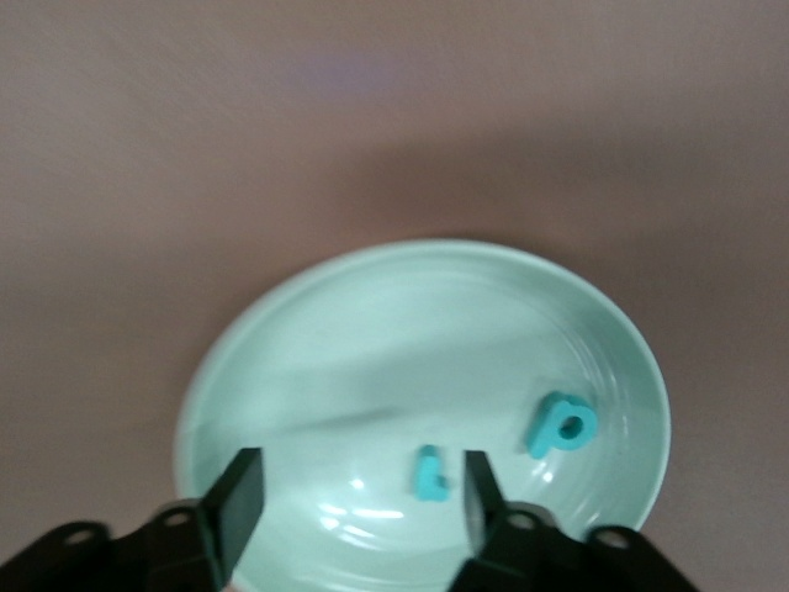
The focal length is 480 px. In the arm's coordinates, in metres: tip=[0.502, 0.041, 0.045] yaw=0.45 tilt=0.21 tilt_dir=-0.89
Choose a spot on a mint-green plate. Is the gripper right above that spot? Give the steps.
Mint-green plate: at (396, 348)
Going straight down, the gripper lands at: (366, 405)
Error right in the image ≈ 0.013 m
Error up in the image ≈ 0.026 m
Image right, in the arm's axes = (cos(yaw), sin(yaw)) = (cos(0.45), sin(0.45)) = (0.900, 0.435)
Image up, in the arm's axes = (-sin(yaw), cos(yaw)) = (-0.435, 0.900)
Move = error right × image right + error up × image up = 0.013 × (0.900, 0.435) + 0.026 × (-0.435, 0.900) = (0.000, 0.029) m
Target = tip + move = (0.502, 0.041) + (0.000, 0.029) = (0.502, 0.070) m
Length of the move = √(0.000² + 0.029²) = 0.029 m
Lined up (within 0.02 m)? 0.029 ≥ 0.02, so no
